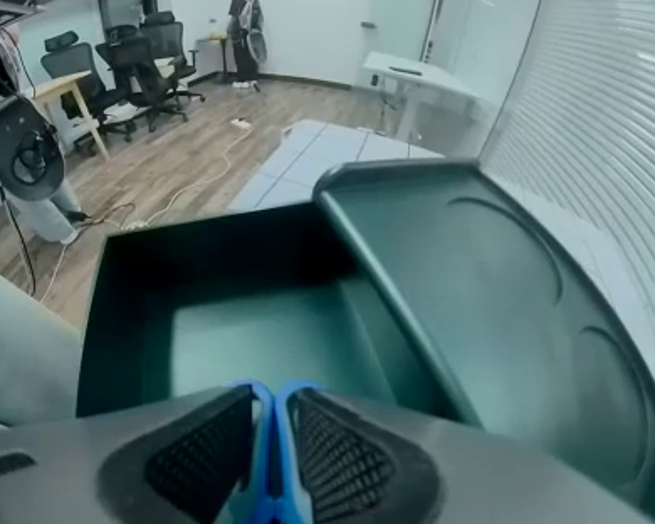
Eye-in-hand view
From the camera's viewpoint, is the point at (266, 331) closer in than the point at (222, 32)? yep
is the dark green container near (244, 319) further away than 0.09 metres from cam yep
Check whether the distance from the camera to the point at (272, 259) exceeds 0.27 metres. nope
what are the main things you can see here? green box, lid, gripper fingers, office chairs, white table, cables, blinds
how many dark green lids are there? just one
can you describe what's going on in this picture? a gripper with blue-edged fingers is held over an open, empty-looking dark green box with its lid tilted to one side. behind it is an office with a wood-look floor, black office chairs and a white table. there are blinds along the right side and some cables running across the floor.
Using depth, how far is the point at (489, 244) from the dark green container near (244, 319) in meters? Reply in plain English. 0.150 metres or so.
